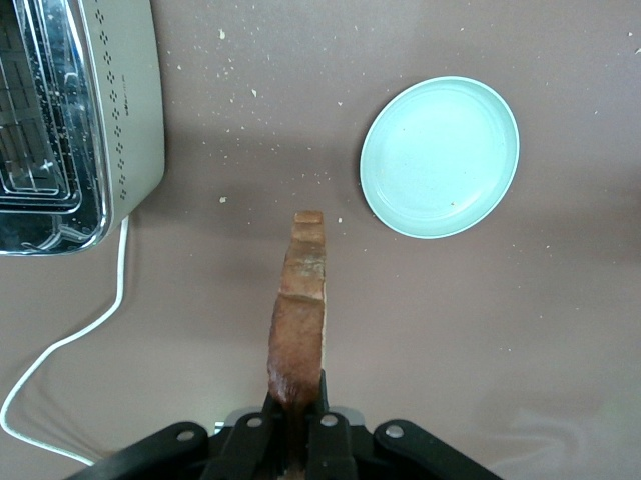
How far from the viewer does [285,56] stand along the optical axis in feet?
1.392

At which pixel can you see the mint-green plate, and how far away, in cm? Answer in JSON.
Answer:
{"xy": [441, 156], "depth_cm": 48.7}

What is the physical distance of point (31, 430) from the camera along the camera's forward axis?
2.020 feet

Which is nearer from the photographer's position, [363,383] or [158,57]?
[158,57]

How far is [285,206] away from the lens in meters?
0.499

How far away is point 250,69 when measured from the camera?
0.426 m

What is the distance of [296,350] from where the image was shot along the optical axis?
0.126 meters

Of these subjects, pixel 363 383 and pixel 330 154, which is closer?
pixel 330 154

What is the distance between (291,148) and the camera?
468 millimetres

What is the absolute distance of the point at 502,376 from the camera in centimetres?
67.3

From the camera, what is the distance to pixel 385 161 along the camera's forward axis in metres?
0.480

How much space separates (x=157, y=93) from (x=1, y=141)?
0.536 ft

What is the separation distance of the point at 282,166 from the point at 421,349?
1.213 ft

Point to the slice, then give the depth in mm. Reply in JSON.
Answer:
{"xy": [299, 314], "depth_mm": 131}

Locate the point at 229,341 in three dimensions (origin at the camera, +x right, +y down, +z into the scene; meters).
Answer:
(-0.141, 0.146, 0.582)

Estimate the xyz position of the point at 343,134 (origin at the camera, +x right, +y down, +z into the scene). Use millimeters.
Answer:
(23, -132, 467)

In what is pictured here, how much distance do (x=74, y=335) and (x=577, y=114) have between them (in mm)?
736

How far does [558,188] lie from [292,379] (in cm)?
53.5

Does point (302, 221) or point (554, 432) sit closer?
point (302, 221)
